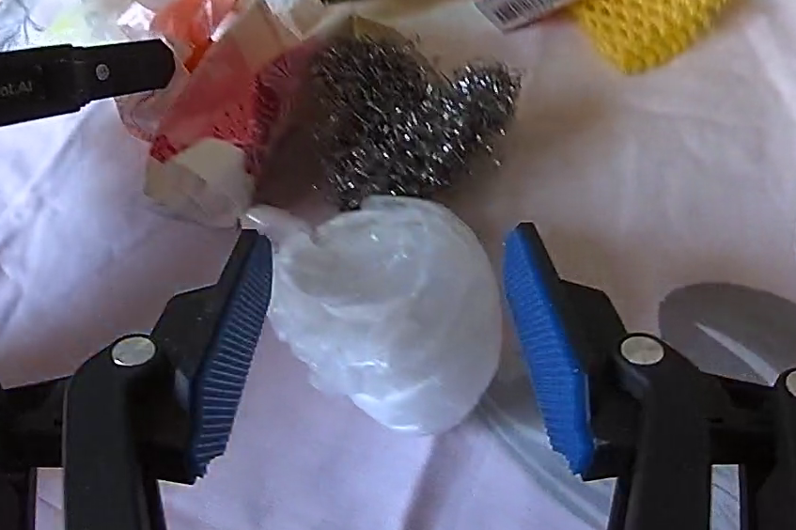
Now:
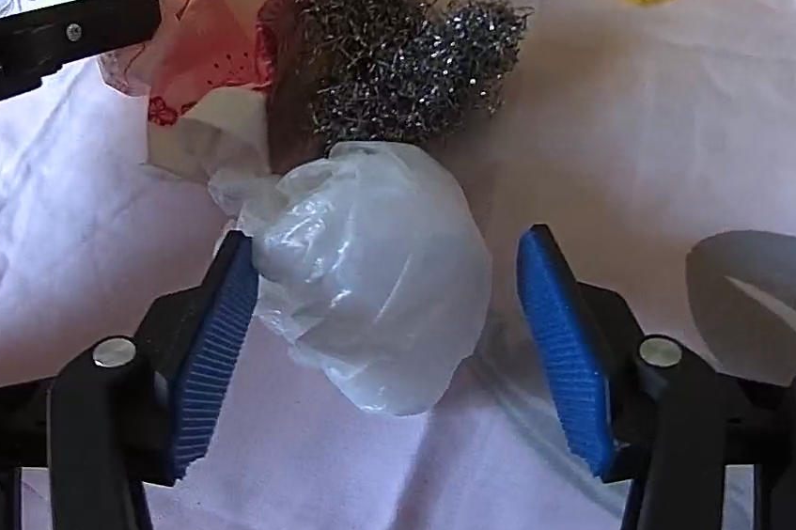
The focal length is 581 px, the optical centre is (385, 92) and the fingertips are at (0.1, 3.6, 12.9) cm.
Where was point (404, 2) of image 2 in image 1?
[407, 67]
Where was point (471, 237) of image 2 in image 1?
[479, 279]
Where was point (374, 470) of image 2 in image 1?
[382, 488]
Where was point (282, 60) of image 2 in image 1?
[285, 119]
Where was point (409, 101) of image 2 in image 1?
[423, 158]
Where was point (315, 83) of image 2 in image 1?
[331, 144]
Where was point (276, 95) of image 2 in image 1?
[274, 150]
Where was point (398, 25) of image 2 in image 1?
[402, 90]
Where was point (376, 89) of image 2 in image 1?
[393, 150]
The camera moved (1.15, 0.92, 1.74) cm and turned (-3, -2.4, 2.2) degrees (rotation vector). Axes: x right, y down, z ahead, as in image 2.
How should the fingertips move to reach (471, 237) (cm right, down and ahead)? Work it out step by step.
Same point in image 1: (479, 279)
Lens distortion: small
With the camera's turn undone = (479, 279) rotated by (3, 2.4, -2.2) degrees = (509, 243)
Shift in x = 509 - 471 = 38 px
Pixels from centre = 509 - 385 = 124 px
Depth = (focal length × move right - pixels from centre × move ahead) / shift = (581 × 1.15 - 124 × 1.74) / 38 = (668.15 - 215.76) / 38 = 452.39 / 38 = 11.9 cm
Right of the camera = (x - centre x) × depth / focal length = (471 - 385) × 11.9 / 581 = 1.8 cm
Down from the camera = (y - centre y) × depth / focal length = (237 - 92) × 11.9 / 581 = 3.0 cm
From the fingertips = (right, down, depth) - fingertips = (1.8, 3.0, 11.9) - (0.1, 3.6, 12.9) = (1.7, -0.6, -1.0) cm
Is that point where the fingertips would close? yes
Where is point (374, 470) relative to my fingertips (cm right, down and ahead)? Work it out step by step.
Same point in image 1: (382, 488)
Lens distortion: too large to triangulate
Depth ≈ 12.2 cm
Right of the camera ≈ -0.3 cm
Down from the camera ≈ 9.4 cm
From the fingertips = (right, down, depth) - fingertips = (-0.3, 9.4, 12.2) - (0.1, 3.6, 12.9) = (-0.4, 5.8, -0.7) cm
Is that point where the fingertips would close? no
